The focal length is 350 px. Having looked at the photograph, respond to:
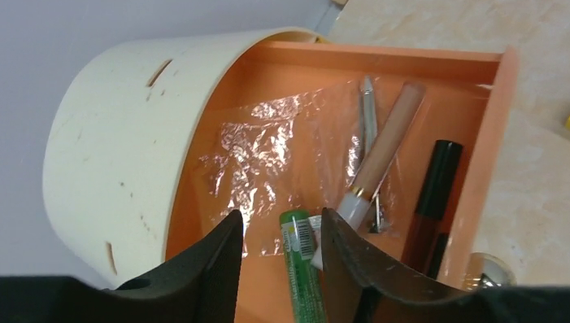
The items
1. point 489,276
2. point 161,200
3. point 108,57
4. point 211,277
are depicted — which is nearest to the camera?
point 211,277

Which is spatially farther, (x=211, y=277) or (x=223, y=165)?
(x=223, y=165)

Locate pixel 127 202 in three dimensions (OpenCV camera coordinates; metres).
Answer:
(-0.086, 0.022, 0.189)

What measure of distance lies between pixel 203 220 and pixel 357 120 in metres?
0.116

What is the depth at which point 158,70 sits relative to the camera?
212 millimetres

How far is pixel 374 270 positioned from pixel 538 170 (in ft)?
0.946

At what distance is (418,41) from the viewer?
0.373 metres

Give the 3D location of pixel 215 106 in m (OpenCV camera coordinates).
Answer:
(-0.044, -0.035, 0.225)

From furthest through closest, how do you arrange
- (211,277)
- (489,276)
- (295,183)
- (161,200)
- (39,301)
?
(295,183)
(161,200)
(489,276)
(211,277)
(39,301)

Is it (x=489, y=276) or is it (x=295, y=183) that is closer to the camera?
(x=489, y=276)

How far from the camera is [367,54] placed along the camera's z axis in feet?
0.597

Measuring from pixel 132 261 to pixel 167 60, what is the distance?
12.0 centimetres

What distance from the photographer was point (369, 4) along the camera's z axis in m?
0.414

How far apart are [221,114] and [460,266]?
0.163m

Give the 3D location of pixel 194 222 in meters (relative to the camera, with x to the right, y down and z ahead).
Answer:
(-0.058, 0.039, 0.223)

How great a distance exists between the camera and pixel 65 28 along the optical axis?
28.2 centimetres

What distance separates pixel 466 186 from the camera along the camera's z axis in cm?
11.3

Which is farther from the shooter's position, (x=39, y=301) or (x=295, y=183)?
(x=295, y=183)

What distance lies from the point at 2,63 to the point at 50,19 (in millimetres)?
50

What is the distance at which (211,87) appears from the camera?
0.176m

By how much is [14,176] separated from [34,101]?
0.076m

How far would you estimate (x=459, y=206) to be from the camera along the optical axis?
11.2cm

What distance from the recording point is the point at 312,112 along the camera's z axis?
21.5 cm
